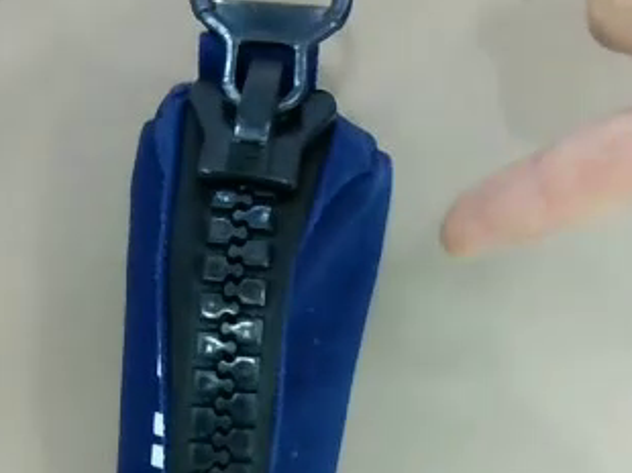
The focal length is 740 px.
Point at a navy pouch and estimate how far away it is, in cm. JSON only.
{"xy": [261, 192], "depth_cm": 15.7}
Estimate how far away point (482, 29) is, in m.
0.24
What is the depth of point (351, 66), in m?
0.24
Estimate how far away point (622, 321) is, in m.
0.26
